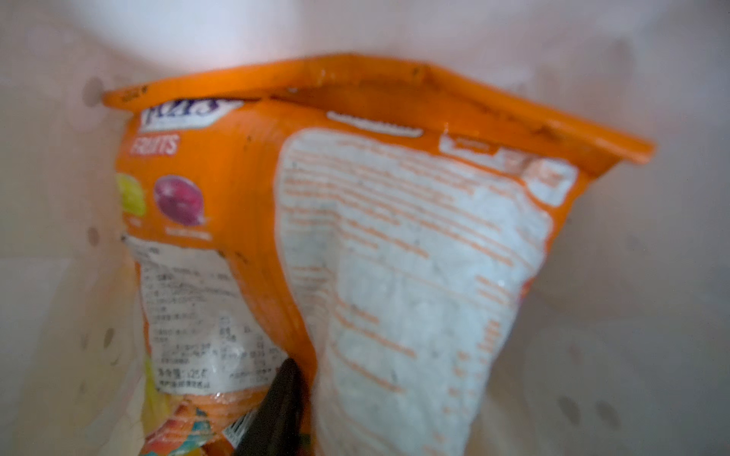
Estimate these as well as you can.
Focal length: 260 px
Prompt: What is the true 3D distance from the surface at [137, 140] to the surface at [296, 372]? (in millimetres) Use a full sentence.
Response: distance from the surface at [137, 140] to the surface at [296, 372] is roughly 74 millimetres

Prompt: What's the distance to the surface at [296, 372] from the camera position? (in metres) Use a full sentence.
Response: In this image, the depth of the surface at [296, 372] is roughly 0.075 metres.

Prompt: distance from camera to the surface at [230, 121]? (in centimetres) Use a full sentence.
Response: The range from the camera to the surface at [230, 121] is 6.4 centimetres.

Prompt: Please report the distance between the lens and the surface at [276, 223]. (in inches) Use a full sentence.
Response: The estimated depth of the surface at [276, 223] from the camera is 2.6 inches.

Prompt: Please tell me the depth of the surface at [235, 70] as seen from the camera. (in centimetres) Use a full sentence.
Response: The surface at [235, 70] lies at roughly 6.3 centimetres from the camera.

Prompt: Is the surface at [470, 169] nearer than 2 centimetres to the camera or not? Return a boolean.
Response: False

